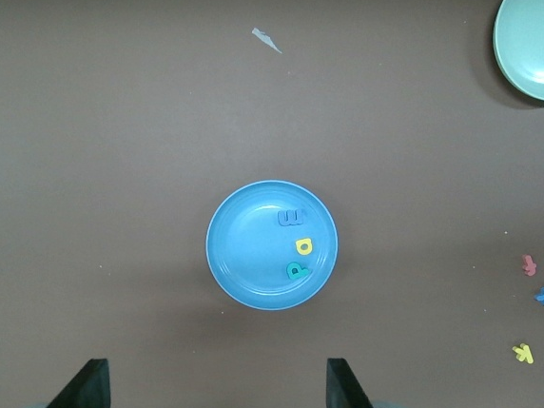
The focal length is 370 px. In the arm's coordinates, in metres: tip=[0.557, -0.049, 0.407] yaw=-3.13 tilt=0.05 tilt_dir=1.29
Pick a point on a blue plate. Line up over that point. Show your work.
Blue plate: at (245, 247)
Where the gripper would land: (240, 231)
Error right in the picture ≈ 0.009 m
Error up in the picture ≈ -0.025 m
Picture right, in the arm's axes = (cos(yaw), sin(yaw)) = (cos(-3.13), sin(-3.13)) = (-1.000, -0.012)
Picture up, in the arm's axes = (-sin(yaw), cos(yaw)) = (0.012, -1.000)
Move = error right × picture right + error up × picture up = 0.009 × (-1.000, -0.012) + (-0.025) × (0.012, -1.000) = (-0.009, 0.025) m
Target = tip + move = (0.557, -0.049) + (-0.009, 0.025) = (0.548, -0.024) m
Distance to move = √((-0.009)² + 0.025²) = 0.027 m
Lined up before the move (within 0.02 m)? 0.027 ≥ 0.02, so no
